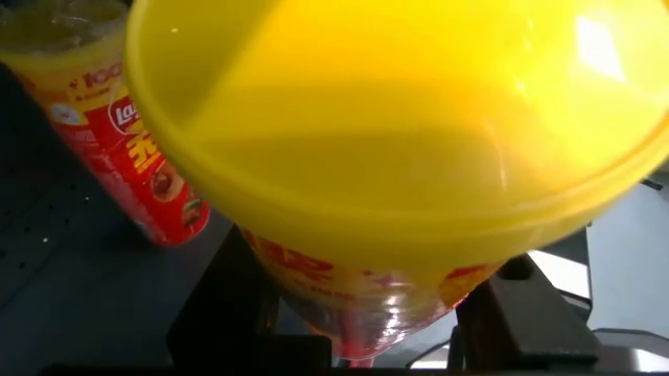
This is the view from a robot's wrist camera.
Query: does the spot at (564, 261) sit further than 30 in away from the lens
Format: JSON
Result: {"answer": false}
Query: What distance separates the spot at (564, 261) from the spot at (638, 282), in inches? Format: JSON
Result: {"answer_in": 3.0}
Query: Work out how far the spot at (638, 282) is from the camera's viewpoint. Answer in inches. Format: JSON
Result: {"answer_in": 12.8}
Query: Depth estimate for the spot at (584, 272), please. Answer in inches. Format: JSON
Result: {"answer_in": 12.5}
